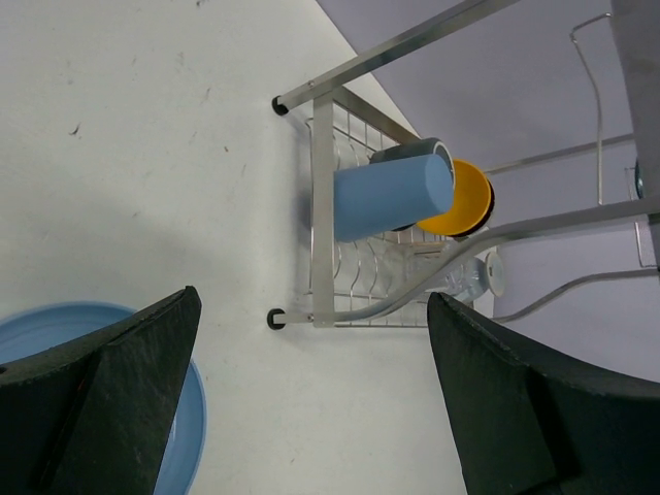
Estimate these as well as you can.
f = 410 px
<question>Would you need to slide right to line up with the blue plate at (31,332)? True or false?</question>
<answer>False.</answer>
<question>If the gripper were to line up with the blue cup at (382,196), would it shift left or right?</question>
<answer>Right.</answer>
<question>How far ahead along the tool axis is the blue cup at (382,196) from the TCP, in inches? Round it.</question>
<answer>9 inches.</answer>
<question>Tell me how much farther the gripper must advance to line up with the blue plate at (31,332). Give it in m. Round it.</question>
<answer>0.05 metres.</answer>
